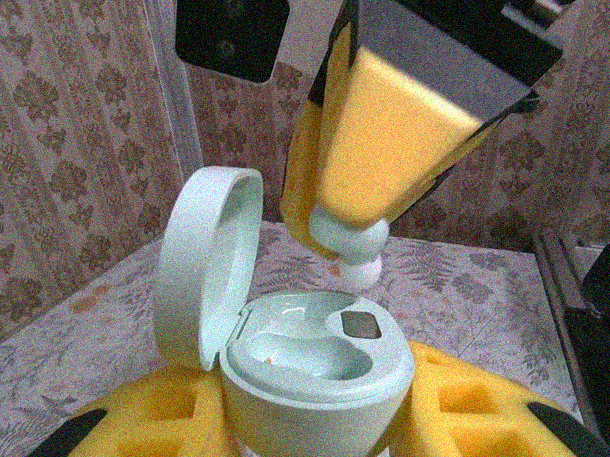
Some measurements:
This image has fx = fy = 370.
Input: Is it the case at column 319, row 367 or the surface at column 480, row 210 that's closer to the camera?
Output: The case at column 319, row 367 is closer.
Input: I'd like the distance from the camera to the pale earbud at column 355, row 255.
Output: I'd estimate 95 millimeters.
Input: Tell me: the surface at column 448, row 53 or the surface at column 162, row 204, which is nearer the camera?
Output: The surface at column 448, row 53 is closest.
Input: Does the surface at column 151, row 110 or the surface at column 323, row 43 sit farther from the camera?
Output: Probably the surface at column 151, row 110.
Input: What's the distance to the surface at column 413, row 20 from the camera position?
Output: Depth: 102 millimeters.
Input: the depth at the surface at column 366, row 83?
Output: Looks like 84 millimeters.
